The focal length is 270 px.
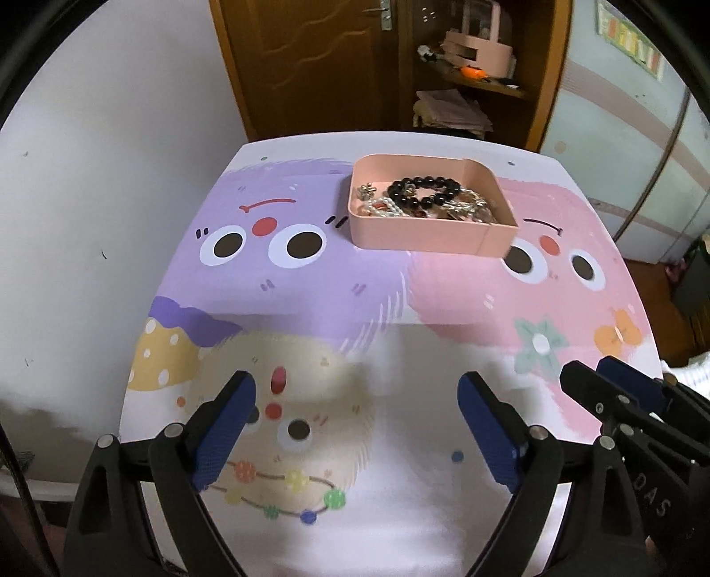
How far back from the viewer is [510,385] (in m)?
0.201

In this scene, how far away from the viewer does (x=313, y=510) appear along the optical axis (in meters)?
0.162

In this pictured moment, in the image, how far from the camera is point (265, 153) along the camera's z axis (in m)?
0.420

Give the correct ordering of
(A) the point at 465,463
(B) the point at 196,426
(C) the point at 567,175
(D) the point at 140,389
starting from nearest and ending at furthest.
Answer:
(B) the point at 196,426, (A) the point at 465,463, (D) the point at 140,389, (C) the point at 567,175

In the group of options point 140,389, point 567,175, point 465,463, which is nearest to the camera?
point 465,463

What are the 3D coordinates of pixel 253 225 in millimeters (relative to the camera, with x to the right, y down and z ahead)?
(-126, -96, 319)

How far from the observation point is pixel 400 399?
206 mm

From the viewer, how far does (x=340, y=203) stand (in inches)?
12.91

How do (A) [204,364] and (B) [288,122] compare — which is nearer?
(A) [204,364]

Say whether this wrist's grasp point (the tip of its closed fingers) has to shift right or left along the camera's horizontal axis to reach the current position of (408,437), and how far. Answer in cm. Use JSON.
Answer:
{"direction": "right", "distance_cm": 4.2}

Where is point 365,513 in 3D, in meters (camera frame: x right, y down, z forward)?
(0.009, 0.158, 0.160)

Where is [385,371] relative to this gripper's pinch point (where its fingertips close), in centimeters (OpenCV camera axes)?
(2.6, 2.2, 8.8)

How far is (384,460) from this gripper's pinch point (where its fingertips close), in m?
0.102

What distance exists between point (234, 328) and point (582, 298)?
15.26 inches

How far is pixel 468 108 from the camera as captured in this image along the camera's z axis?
2.903 ft

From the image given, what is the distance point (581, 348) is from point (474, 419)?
225mm

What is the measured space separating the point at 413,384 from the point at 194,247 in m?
0.309

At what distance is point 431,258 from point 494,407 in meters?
0.213

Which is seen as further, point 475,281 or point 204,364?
point 475,281

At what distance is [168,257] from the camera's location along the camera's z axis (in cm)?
81.9

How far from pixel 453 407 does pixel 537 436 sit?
0.468 feet

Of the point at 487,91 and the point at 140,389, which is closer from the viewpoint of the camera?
the point at 140,389

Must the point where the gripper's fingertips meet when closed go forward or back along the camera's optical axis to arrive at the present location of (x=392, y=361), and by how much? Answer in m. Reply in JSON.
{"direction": "forward", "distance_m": 0.092}

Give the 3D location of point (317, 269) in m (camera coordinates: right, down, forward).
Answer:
(-0.037, -0.033, 0.276)

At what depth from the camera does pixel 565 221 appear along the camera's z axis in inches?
11.99

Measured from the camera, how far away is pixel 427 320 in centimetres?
24.0

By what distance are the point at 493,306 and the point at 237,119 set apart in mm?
1519
